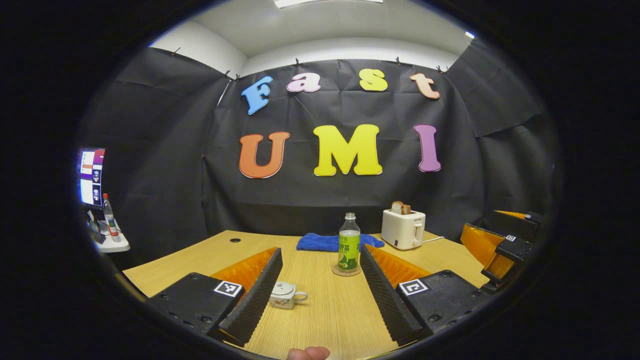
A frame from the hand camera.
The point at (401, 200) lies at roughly 28 inches from the camera.
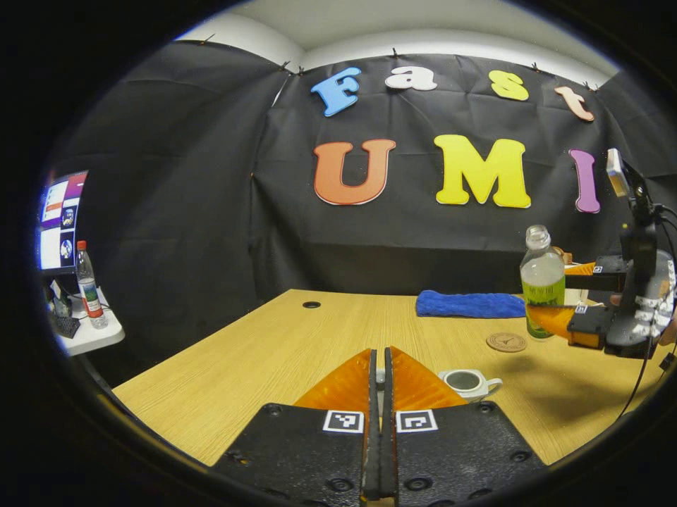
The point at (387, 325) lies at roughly 20 inches from the camera.
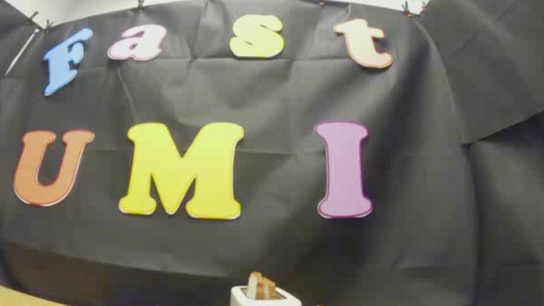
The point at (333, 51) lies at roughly 37 inches from the camera.
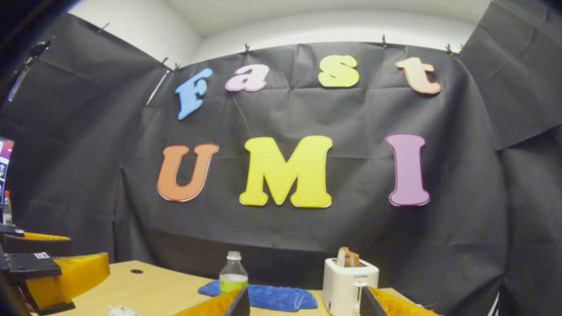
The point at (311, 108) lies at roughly 35 inches from the camera.
